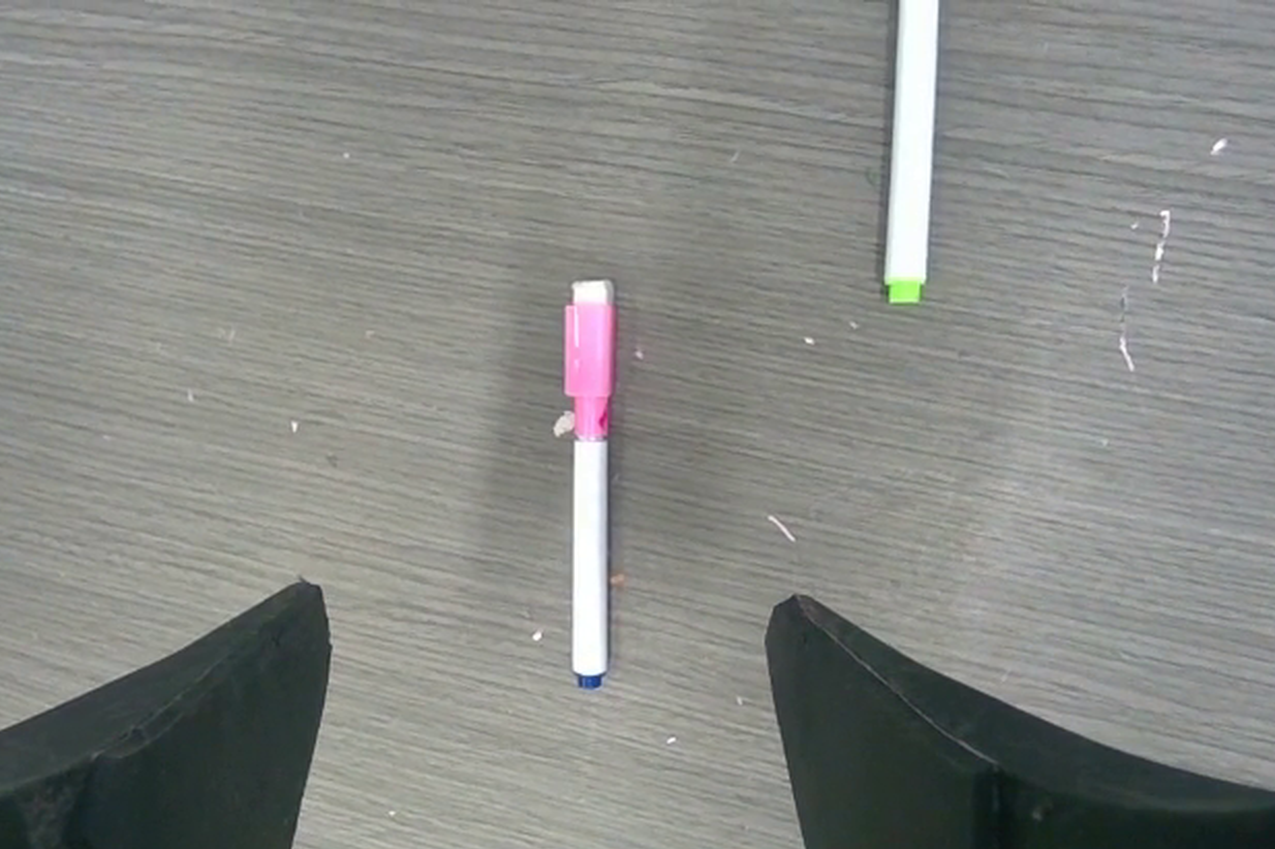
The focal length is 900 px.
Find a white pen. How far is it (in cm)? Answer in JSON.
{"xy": [912, 273], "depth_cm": 22.0}
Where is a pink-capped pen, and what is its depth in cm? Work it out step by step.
Position in the image: (589, 319)
Edges: (589, 281), (589, 688)
Apparent size = 688 - 281 = 407 px
True size ≈ 11.2 cm
Depth = focal length · true size / apparent size = 900 · 11.2 / 407 = 24.8 cm
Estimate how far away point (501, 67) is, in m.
0.237
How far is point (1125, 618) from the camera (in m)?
0.233
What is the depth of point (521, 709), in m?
0.269
